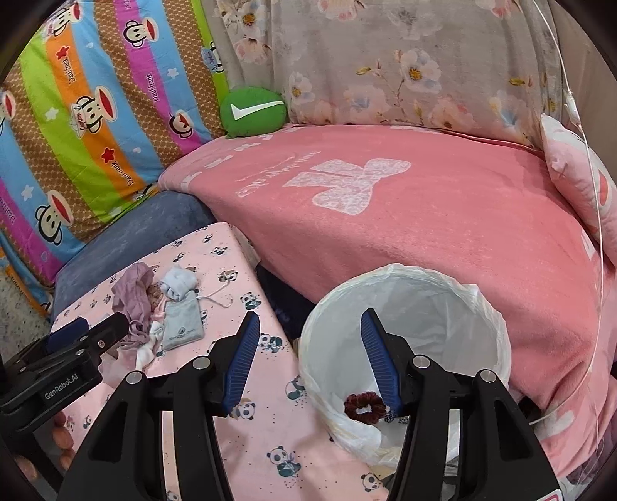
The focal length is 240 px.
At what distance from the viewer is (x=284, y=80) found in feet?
3.047

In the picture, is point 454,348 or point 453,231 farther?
point 453,231

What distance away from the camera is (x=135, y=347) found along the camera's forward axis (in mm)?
267

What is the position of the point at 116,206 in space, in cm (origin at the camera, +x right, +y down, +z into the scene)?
(-85.5, -23.4, 78.4)

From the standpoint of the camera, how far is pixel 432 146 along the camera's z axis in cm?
57.6

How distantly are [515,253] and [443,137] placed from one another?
1.857ft

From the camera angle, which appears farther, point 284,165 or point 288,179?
point 284,165

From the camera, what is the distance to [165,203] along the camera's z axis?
77.6cm

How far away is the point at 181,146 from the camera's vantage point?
933 millimetres

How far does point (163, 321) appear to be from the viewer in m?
0.326

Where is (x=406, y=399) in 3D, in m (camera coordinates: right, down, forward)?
(0.032, 0.046, 0.064)

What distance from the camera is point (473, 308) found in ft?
0.816

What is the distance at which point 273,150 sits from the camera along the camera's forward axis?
0.766 metres

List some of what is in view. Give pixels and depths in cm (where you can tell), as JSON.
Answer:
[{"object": "pouch", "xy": [181, 321], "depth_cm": 32.3}, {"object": "white-lined bin", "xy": [408, 338]}, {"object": "dark red scrunchie", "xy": [364, 406], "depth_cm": 38.1}, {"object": "thin white cable", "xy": [599, 226]}]

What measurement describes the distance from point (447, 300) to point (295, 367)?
22.1 centimetres

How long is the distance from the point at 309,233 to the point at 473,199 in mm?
320

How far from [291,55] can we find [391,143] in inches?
26.42

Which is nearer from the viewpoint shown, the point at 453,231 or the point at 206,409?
the point at 206,409
